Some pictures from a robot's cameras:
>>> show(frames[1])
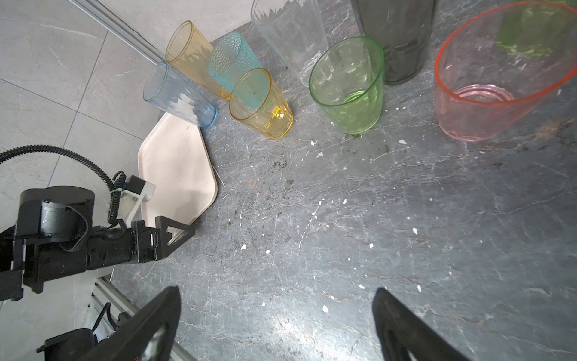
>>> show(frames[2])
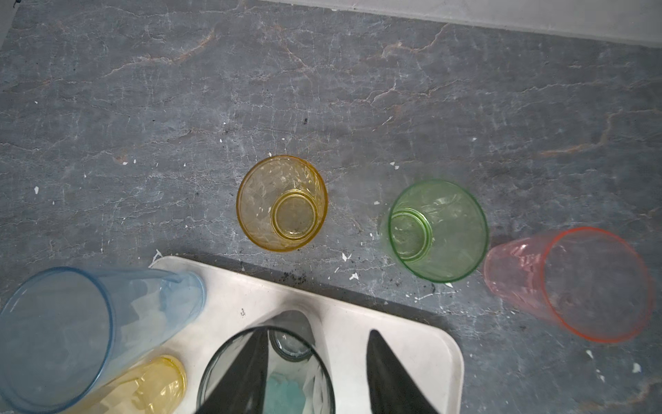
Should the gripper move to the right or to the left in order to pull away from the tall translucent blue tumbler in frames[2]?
right
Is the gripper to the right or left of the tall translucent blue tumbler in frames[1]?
right
